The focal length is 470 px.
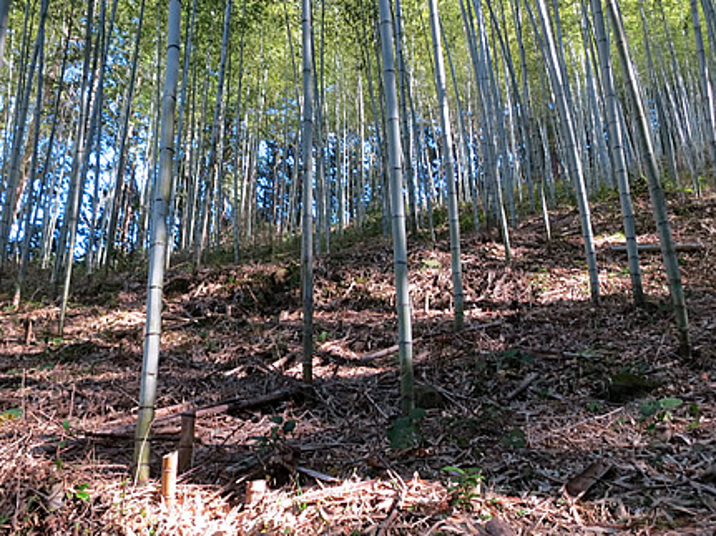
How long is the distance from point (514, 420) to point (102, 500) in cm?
208

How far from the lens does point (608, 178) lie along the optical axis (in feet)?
36.0

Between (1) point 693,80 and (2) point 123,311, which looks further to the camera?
(1) point 693,80

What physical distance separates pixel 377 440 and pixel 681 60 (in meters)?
17.4

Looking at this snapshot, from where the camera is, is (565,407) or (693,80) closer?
(565,407)

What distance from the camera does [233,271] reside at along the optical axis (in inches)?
269

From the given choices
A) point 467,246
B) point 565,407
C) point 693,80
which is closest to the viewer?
point 565,407

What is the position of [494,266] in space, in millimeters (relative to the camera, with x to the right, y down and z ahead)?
(1672, -17, 5944)

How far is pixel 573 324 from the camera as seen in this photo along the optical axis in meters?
4.30

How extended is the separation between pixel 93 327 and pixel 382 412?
4.04 meters

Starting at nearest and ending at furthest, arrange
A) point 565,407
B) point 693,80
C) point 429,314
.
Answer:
1. point 565,407
2. point 429,314
3. point 693,80

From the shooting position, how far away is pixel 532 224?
8.12m

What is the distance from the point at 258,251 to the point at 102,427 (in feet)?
25.0

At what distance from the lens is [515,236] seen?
7.30 metres

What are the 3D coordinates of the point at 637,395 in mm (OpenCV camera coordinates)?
(1653, 762, 2900)

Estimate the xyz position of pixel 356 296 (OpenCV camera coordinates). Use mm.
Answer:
(-28, 347, 5770)

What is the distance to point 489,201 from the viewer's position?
25.9 ft

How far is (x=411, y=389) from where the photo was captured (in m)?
2.60

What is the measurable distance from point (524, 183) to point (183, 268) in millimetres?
13499

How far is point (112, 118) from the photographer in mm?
12827

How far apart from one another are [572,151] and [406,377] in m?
3.84

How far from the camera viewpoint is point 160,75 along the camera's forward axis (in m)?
7.58
